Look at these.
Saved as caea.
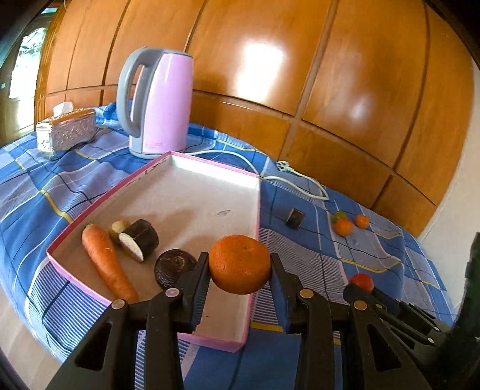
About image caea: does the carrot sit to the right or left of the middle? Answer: left
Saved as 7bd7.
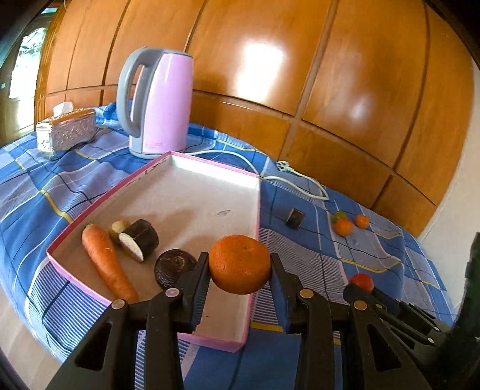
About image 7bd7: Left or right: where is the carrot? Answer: left
